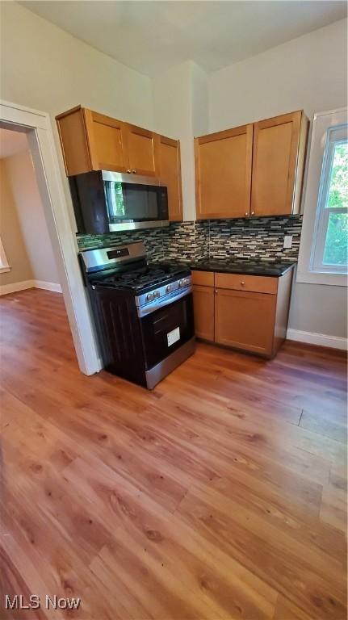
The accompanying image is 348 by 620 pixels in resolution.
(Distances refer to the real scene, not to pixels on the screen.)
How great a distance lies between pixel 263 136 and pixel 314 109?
20.1 inches

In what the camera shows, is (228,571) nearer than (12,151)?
Yes

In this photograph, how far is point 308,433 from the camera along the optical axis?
5.38 ft

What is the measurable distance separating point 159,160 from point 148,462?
2451 mm

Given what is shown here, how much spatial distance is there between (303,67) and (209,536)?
10.9 feet

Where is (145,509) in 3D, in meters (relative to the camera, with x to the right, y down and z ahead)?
(-0.14, 1.01, 1.27)

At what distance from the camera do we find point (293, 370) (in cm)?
227

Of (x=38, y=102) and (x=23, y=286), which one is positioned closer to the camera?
(x=38, y=102)

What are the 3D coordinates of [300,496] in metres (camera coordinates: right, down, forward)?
(0.65, 0.95, 1.29)

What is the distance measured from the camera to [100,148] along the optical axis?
183 centimetres

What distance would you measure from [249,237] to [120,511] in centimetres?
252

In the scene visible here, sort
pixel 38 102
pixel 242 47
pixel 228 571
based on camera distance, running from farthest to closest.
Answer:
pixel 242 47 > pixel 38 102 > pixel 228 571

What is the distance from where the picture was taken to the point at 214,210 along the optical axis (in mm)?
2482

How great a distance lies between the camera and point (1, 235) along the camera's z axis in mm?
5324

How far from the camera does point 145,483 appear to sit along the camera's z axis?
1.40 metres

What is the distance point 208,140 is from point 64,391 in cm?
263

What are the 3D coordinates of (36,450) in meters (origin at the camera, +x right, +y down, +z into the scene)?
(-0.90, 0.92, 1.66)

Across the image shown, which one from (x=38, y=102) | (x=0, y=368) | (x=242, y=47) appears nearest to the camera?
(x=38, y=102)

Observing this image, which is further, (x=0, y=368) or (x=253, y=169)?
(x=0, y=368)

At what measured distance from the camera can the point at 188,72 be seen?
2.28m

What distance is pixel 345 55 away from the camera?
1.93 meters

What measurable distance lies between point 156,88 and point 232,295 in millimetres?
2217

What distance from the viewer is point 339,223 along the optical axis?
229 cm
